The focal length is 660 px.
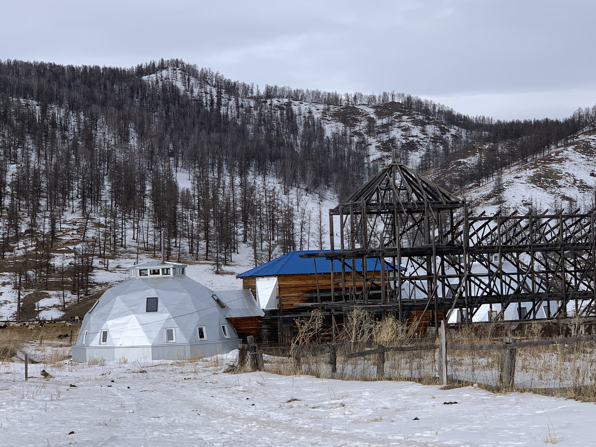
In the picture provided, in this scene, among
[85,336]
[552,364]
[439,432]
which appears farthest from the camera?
[85,336]

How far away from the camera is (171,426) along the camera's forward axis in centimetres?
1218

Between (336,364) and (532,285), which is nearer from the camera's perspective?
(336,364)

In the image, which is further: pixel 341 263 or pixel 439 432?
pixel 341 263

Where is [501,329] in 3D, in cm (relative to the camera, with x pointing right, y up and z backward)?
(792, -413, -2519)

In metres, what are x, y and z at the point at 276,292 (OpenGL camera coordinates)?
(-1.54, -4.94, -47.26)

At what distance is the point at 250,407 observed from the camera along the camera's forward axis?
1497 centimetres

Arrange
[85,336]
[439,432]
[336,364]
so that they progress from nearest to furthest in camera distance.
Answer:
[439,432] → [336,364] → [85,336]

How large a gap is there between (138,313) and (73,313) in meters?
28.8

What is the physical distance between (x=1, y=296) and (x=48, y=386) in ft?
184

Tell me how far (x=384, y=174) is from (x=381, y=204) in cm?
215

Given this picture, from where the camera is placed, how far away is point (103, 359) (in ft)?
125

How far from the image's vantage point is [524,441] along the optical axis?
350 inches

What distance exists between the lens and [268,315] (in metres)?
46.8

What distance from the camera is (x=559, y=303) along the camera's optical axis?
49.5 m

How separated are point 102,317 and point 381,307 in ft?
61.1

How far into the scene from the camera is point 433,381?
50.9 ft

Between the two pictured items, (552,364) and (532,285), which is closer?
(552,364)

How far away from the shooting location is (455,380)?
49.0ft

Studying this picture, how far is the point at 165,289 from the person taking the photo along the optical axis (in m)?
43.6

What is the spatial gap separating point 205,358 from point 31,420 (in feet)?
83.7

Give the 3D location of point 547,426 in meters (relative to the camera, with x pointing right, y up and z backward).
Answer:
(3.76, -3.06, -9.67)

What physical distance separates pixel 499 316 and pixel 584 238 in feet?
51.6
